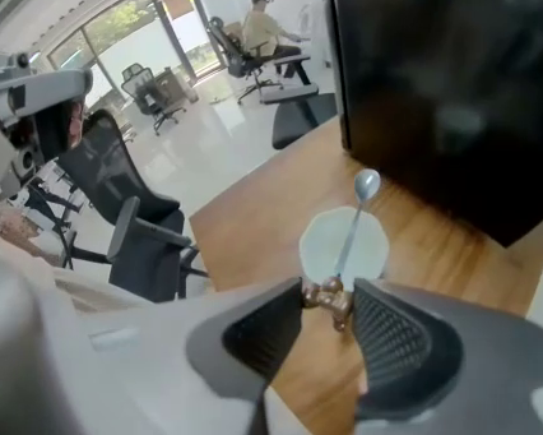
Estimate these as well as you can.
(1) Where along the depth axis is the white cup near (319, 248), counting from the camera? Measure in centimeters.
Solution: Around 23.4 cm.
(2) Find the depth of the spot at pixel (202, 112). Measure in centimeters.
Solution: Around 279.6 cm.
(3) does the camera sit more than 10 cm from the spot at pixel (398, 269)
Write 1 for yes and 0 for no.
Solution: 1
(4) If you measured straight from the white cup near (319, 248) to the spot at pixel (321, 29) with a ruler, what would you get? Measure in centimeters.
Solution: Around 284.9 cm.
